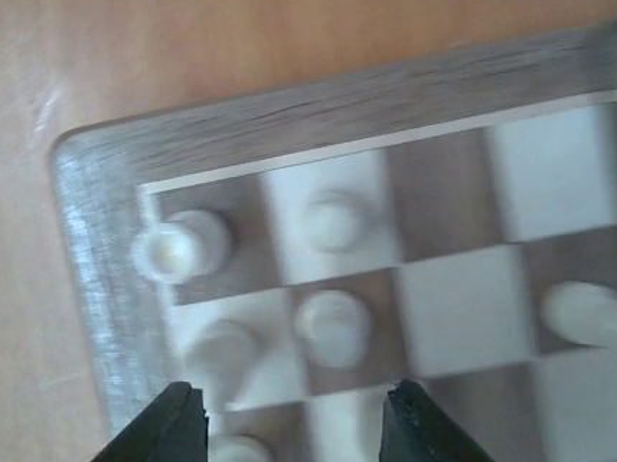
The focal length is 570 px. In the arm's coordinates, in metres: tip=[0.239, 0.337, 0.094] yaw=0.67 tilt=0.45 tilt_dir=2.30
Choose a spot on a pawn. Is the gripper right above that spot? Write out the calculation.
Pawn: at (586, 313)
Where the gripper would land: (301, 339)
Offset right in the picture ≈ 0.070 m
Offset up in the picture ≈ 0.008 m
Picture right, in the arm's axes = (cos(yaw), sin(yaw)) = (cos(0.67), sin(0.67)) = (0.784, 0.621)
Picture up, in the arm's axes = (-sin(yaw), cos(yaw)) = (-0.621, 0.784)
Move = offset right · picture right + offset up · picture up = 0.070 · (0.784, 0.621) + 0.008 · (-0.621, 0.784) = (0.050, 0.050) m
New position = tip + move = (0.239, 0.337) + (0.050, 0.050) = (0.289, 0.387) m
Length of the move = √(0.050² + 0.050²) = 0.071 m
Lined up (within 0.02 m)? 0.071 ≥ 0.02, so no
